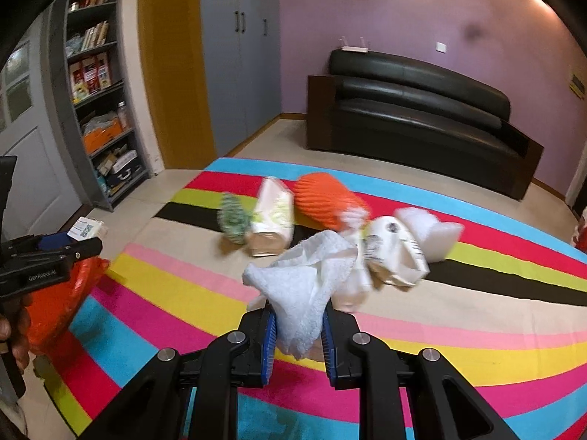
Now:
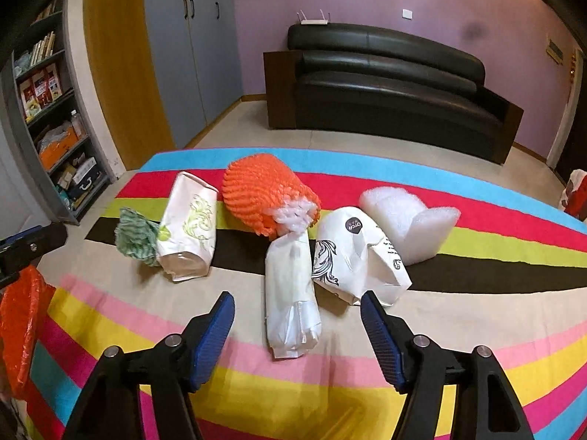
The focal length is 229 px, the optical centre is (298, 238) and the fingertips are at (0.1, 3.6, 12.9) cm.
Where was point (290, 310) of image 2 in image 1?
[350, 275]
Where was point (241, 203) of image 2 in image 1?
[316, 205]
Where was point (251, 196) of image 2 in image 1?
[325, 200]
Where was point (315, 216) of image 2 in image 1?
[366, 220]
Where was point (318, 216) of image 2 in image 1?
[367, 220]
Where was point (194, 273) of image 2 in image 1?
[271, 252]
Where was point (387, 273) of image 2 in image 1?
[412, 261]
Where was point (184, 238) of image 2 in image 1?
[272, 223]
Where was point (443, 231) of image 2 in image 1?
[449, 239]
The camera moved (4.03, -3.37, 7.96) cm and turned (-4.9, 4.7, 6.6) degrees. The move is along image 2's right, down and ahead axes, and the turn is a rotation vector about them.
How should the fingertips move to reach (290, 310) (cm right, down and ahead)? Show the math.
In image 1: (350, 275)
Lens distortion: small
Without the rotation = (350, 275) rotated by (4.9, -4.7, -6.6) degrees = (333, 250)
Disparity in y = 250 - 310 = -60 px
Pixels from centre = 250 - 238 = 12 px
Depth = (focal length * move down - pixels from centre * move ahead) / disparity = (229 * (-3.37) - 12 * 7.96) / (-60) = (-771.73 - 95.52) / (-60) = -867.25 / (-60) = 14.5 cm
Right of the camera = (x - centre x) * depth / focal length = (290 - 298) * 14.5 / 229 = -0.5 cm
Down from the camera = (y - centre y) * depth / focal length = (310 - 238) * 14.5 / 229 = 4.6 cm
From the fingertips = (right, down, depth) - fingertips = (-0.5, 4.6, 14.5) - (0.1, 3.6, 12.9) = (-0.6, 1.0, 1.6) cm
Would the fingertips close on that exact spot? maybe
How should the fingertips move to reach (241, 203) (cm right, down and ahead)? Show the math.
In image 1: (316, 205)
Lens distortion: small
Without the rotation = (316, 205) rotated by (4.9, -4.7, -6.6) degrees = (292, 184)
Disparity in x = 292 - 241 = 51 px
Pixels from centre = 292 - 298 = -6 px
Depth = (focal length * move right - pixels from centre * move ahead) / disparity = (229 * 4.03 - (-6) * 7.96) / 51 = (922.87 - (-47.76)) / 51 = 970.63 / 51 = 19.0 cm
Right of the camera = (x - centre x) * depth / focal length = (241 - 298) * 19.0 / 229 = -4.7 cm
Down from the camera = (y - centre y) * depth / focal length = (203 - 238) * 19.0 / 229 = -2.9 cm
From the fingertips = (right, down, depth) - fingertips = (-4.7, -2.9, 19.0) - (0.1, 3.6, 12.9) = (-4.8, -6.5, 6.1) cm
Would the fingertips close on that exact spot? no
